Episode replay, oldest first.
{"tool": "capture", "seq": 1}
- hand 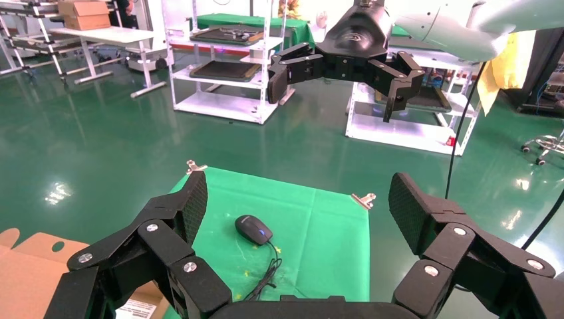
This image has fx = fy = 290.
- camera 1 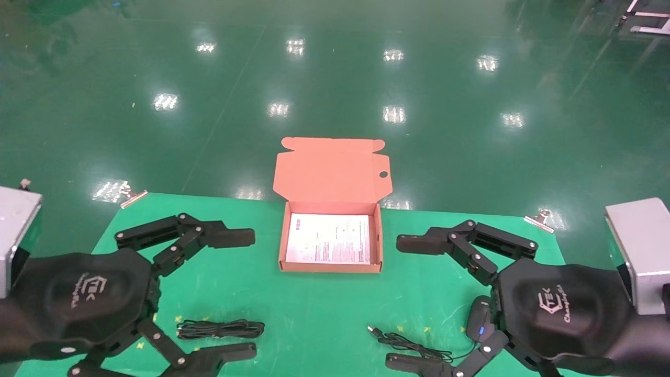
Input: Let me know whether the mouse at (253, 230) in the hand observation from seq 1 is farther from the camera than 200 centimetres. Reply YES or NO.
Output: NO
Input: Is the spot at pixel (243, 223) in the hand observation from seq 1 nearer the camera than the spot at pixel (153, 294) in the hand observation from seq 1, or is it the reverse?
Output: spot at pixel (153, 294) in the hand observation from seq 1
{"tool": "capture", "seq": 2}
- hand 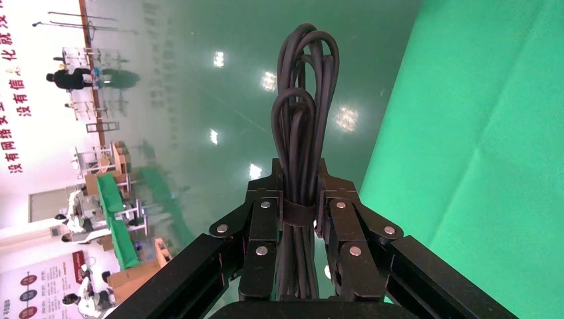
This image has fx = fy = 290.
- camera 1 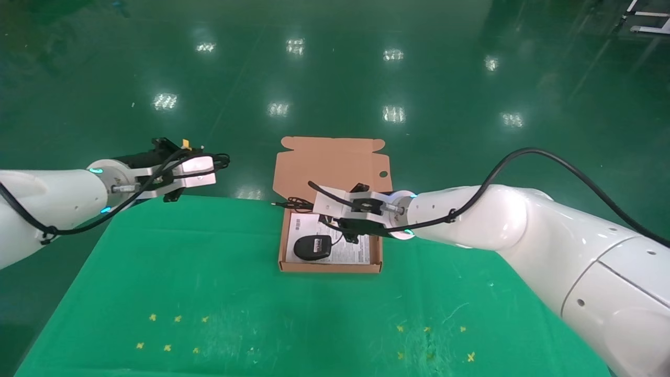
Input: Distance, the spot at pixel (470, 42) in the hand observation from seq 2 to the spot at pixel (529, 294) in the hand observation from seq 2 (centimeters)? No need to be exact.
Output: 26
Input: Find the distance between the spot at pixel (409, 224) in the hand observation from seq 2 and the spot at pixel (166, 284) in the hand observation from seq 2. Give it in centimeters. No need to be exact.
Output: 36
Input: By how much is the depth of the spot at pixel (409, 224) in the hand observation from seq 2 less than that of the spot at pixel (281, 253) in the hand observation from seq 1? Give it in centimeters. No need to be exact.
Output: 32
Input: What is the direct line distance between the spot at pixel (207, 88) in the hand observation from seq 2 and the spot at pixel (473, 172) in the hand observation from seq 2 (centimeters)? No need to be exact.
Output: 65
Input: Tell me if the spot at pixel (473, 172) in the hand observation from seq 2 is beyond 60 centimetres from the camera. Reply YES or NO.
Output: NO
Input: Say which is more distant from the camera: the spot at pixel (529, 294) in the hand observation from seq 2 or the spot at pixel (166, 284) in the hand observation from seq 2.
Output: spot at pixel (529, 294) in the hand observation from seq 2
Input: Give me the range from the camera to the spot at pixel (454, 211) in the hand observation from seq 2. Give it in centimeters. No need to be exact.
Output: 33
